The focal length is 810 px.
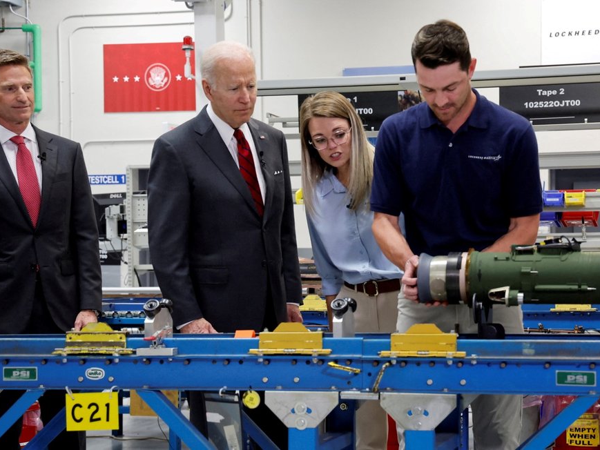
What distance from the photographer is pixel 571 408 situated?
71.0 inches

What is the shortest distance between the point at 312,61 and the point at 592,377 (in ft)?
25.2

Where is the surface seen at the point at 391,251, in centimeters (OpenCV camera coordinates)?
(25, 7, 219)

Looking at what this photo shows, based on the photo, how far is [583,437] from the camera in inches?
140

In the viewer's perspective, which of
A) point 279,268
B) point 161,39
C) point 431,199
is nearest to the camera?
point 431,199

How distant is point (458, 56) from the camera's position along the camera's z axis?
6.79 feet

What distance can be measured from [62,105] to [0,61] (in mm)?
7585

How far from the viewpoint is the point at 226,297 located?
8.09ft

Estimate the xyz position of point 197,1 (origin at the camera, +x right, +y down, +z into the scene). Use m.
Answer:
(-0.61, -1.32, 4.80)

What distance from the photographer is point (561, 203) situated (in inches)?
169

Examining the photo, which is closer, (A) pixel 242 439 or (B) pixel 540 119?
(A) pixel 242 439

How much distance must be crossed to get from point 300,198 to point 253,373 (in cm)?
268

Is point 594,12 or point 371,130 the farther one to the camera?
point 594,12

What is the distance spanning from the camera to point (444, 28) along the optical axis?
2.07 meters

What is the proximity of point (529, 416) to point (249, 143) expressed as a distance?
192 centimetres

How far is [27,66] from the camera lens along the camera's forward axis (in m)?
2.77

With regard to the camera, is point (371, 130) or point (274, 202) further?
point (371, 130)

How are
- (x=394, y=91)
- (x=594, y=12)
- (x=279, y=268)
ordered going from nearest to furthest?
(x=279, y=268) < (x=394, y=91) < (x=594, y=12)

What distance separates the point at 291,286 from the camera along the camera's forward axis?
8.87 feet

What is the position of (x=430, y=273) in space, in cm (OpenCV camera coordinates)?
(31, 12, 193)

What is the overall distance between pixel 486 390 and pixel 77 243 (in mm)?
1572

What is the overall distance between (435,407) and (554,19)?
7150 millimetres

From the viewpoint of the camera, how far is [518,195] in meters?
2.17
